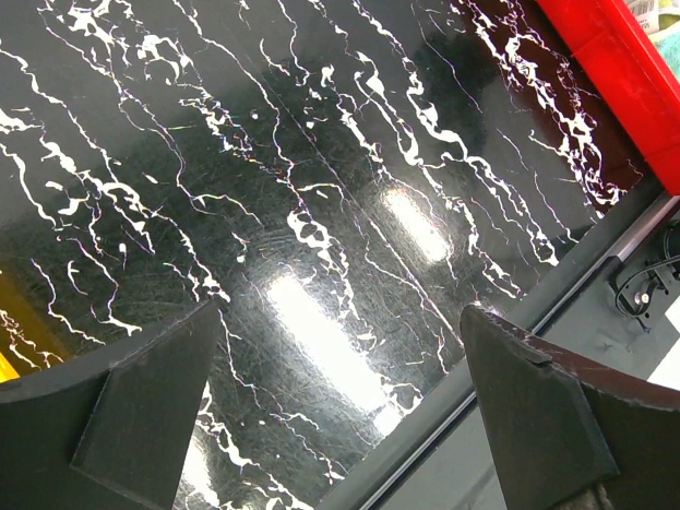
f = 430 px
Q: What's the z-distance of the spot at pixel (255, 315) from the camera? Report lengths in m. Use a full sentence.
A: The camera sees the spot at pixel (255, 315) at a depth of 0.350 m.
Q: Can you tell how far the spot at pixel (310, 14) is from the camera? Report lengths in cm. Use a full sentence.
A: The spot at pixel (310, 14) is at a depth of 40.1 cm.
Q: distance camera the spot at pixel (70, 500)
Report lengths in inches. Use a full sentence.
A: In camera coordinates, the spot at pixel (70, 500) has a depth of 2.9 in.
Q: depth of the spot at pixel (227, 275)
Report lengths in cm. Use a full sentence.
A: In this image, the depth of the spot at pixel (227, 275) is roughly 34.8 cm.
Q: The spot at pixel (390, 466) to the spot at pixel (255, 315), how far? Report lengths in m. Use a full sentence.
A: The straight-line distance between the spot at pixel (390, 466) and the spot at pixel (255, 315) is 0.175 m.
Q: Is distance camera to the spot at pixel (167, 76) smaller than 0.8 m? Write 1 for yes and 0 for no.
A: 1
